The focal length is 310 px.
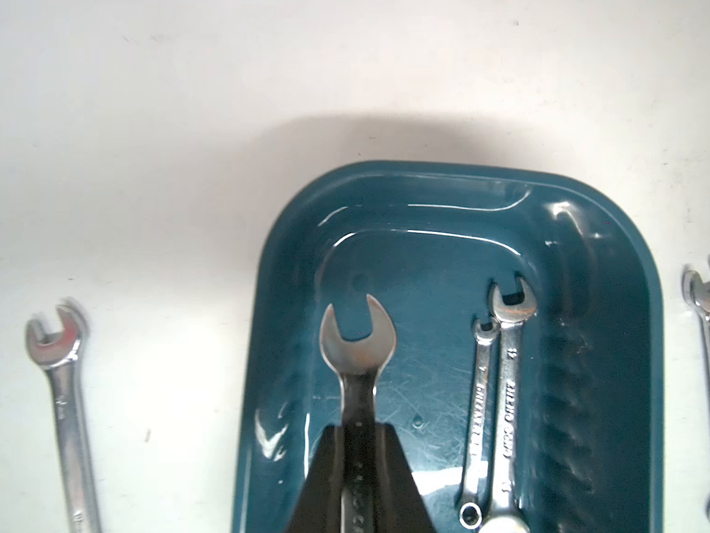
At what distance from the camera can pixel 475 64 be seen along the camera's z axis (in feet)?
0.639

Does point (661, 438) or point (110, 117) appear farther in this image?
point (110, 117)

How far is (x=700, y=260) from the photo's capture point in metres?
0.185

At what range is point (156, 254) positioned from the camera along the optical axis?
0.195 metres

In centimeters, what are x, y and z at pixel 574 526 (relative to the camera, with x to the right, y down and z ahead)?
(11.1, 12.2, 15.6)

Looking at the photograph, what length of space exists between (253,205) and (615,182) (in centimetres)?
22.6

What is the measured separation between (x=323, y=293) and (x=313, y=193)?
7.3cm

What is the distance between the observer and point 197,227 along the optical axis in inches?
7.69

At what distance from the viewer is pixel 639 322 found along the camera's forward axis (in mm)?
128

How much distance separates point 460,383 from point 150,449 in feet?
0.622

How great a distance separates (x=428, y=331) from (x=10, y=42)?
0.321 m

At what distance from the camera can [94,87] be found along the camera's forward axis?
20.1 cm

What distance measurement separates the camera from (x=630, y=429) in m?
0.128

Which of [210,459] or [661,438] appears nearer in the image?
[661,438]

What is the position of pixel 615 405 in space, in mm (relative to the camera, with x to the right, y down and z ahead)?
(116, 58, 137)

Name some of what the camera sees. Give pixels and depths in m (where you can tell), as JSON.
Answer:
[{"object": "storage box", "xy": [612, 258], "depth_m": 0.140}, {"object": "wrench", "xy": [357, 345]}]

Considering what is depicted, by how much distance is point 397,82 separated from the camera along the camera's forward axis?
0.642 ft

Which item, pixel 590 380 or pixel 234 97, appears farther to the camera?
pixel 234 97
